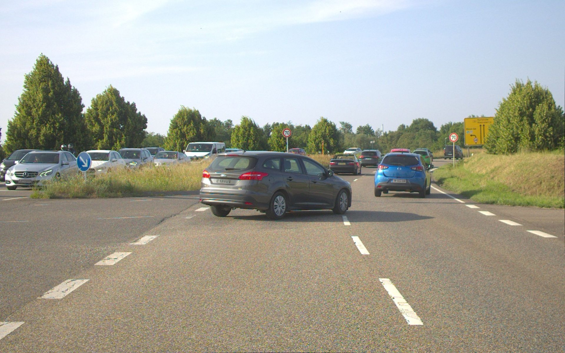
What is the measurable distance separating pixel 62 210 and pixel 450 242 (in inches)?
435

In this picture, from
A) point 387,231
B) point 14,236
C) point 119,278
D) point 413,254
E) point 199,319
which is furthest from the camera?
point 387,231

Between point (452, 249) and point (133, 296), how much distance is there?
23.1 feet

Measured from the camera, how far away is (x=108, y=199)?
1158 inches

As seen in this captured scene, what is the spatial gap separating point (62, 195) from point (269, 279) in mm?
18564

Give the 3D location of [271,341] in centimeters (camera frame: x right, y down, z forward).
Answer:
(-7, 136, 816)

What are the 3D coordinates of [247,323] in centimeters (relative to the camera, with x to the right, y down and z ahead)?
(-29, 133, 898)

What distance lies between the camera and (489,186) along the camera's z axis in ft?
126

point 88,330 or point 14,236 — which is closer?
point 88,330

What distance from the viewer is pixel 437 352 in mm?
7764

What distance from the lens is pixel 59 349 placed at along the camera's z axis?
7.78 metres

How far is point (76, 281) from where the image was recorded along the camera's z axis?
37.9 ft

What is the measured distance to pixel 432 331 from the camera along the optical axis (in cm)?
864

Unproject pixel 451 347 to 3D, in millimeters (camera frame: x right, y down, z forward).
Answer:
(1341, 1360, 7919)

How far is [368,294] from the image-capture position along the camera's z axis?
10734mm

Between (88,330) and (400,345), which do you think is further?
(88,330)

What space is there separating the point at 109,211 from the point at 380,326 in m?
16.5

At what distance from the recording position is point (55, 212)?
24.1 metres

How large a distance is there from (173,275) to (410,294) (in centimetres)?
315

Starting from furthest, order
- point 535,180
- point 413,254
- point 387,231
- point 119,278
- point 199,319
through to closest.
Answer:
1. point 535,180
2. point 387,231
3. point 413,254
4. point 119,278
5. point 199,319

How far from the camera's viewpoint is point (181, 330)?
340 inches

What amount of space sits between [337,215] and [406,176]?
9.19 m
